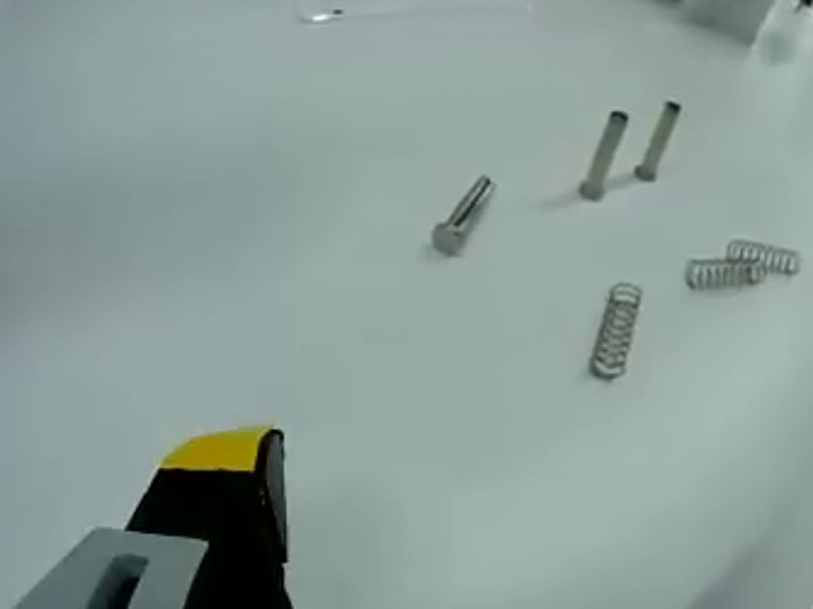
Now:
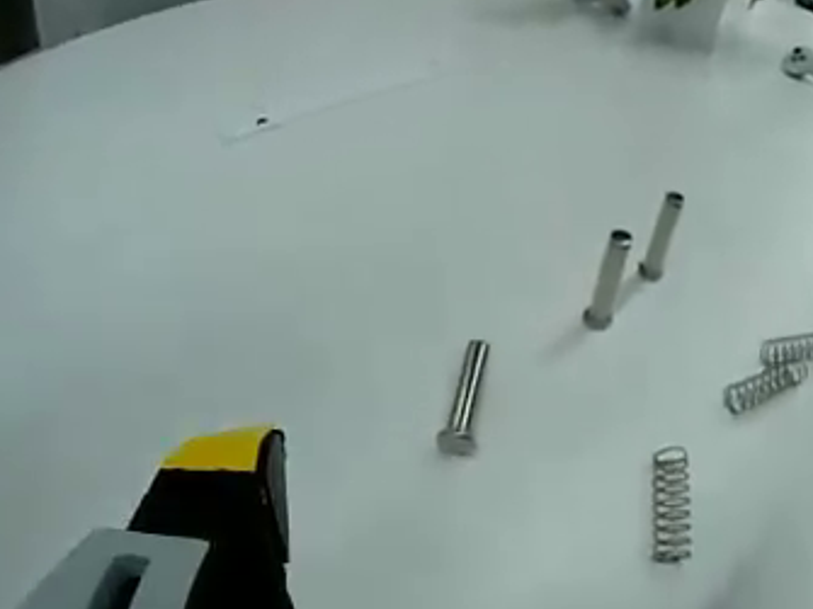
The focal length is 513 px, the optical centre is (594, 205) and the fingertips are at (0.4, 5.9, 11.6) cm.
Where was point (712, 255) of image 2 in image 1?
[708, 179]
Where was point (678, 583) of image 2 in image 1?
[608, 395]
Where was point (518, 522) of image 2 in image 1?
[483, 310]
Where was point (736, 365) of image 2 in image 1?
[704, 254]
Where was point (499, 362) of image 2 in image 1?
[500, 199]
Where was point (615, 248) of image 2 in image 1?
[612, 126]
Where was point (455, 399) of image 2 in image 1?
[457, 207]
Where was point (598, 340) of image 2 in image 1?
[588, 208]
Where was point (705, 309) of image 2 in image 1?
[688, 207]
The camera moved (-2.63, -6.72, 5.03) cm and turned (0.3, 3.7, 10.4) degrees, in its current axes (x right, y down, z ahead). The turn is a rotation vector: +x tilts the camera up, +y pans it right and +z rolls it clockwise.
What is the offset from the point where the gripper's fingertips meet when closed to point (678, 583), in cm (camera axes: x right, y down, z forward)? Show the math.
In image 1: (608, 395)
Lens distortion: too large to triangulate
Depth by eye ≈ 16.3 cm
Right of the camera ≈ 3.4 cm
Down from the camera ≈ 15.2 cm
From the fingertips = (right, down, depth) - fingertips = (3.4, 15.2, 16.3) - (0.4, 5.9, 11.6) = (3.0, 9.3, 4.7) cm
Between the fingers? no
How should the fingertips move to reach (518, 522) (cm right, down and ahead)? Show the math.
In image 1: (483, 310)
Lens distortion: too large to triangulate
Depth by eye ≈ 17.6 cm
Right of the camera ≈ -3.1 cm
Down from the camera ≈ 12.7 cm
From the fingertips = (right, down, depth) - fingertips = (-3.1, 12.7, 17.6) - (0.4, 5.9, 11.6) = (-3.5, 6.8, 6.0) cm
Between the fingers? no
